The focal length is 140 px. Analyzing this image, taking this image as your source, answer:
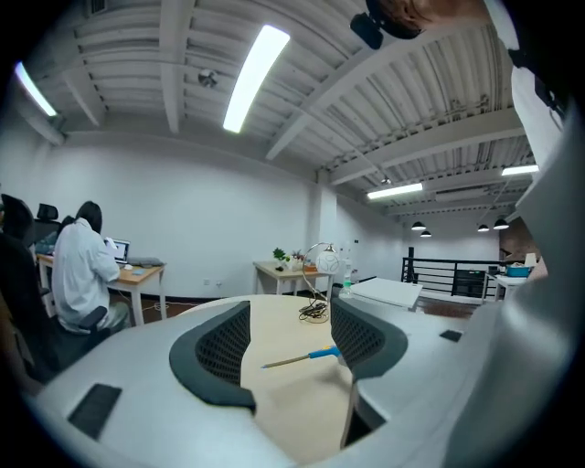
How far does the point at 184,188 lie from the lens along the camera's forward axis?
184.1cm

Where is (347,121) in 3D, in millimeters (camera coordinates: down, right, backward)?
(-1719, 874, -1694)

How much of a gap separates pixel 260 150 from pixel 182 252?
91.48 inches

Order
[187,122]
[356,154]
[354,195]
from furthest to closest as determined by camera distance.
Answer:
[354,195] → [356,154] → [187,122]

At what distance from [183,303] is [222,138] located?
2.961m

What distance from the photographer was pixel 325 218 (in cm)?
315.5

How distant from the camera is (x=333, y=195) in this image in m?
3.327

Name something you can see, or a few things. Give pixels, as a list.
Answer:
- squeegee (311, 356)

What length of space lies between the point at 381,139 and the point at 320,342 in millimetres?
2940

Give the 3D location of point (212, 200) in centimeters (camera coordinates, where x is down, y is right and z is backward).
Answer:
(-53.4, -131.7, -210.3)

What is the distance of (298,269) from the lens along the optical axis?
6.537ft

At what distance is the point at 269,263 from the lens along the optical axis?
2411 mm

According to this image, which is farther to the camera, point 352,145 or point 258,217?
point 258,217

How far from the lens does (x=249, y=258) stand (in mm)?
2483

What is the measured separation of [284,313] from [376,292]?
83.5 centimetres

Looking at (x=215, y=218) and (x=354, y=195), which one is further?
(x=354, y=195)

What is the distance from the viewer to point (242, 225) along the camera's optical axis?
7.871ft

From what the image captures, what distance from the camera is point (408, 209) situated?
14.807 ft
